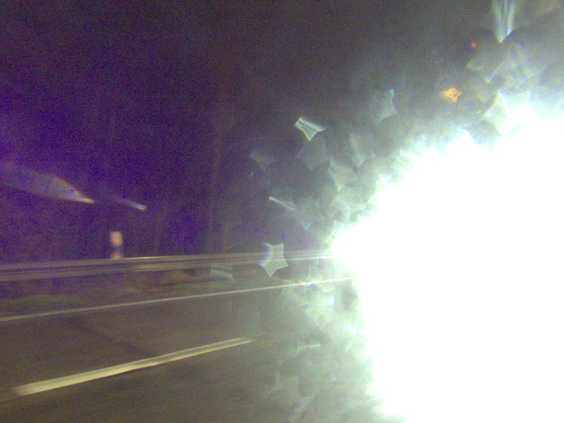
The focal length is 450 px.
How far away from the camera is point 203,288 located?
9666mm

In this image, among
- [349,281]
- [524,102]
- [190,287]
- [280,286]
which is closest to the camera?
[190,287]

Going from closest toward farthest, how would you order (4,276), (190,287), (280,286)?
1. (4,276)
2. (190,287)
3. (280,286)

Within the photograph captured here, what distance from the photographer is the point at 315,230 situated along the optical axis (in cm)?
2102

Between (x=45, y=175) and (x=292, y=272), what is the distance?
392 inches

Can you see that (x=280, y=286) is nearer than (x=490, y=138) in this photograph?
Yes

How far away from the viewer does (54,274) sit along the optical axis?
24.9 feet

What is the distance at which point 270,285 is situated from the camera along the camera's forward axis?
10.9m

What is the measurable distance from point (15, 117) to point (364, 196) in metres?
17.8

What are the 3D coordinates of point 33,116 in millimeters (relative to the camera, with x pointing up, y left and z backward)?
(3332, 8951, -15287)

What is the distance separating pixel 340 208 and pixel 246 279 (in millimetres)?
17560

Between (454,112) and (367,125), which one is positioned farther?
(454,112)

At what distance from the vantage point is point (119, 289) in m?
8.57

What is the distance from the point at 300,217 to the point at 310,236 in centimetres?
166

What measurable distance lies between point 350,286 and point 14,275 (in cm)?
755

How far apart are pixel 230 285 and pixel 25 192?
32.8ft

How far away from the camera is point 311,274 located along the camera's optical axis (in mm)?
12706

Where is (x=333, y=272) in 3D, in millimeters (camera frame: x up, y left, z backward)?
(-1707, -1461, -13380)

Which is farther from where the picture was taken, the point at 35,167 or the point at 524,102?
the point at 524,102

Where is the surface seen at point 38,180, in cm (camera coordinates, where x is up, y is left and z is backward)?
(108, 887, -1547)

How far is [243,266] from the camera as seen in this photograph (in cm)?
1340

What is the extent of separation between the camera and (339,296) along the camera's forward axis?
31.4 feet

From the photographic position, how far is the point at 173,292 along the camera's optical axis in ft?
29.5
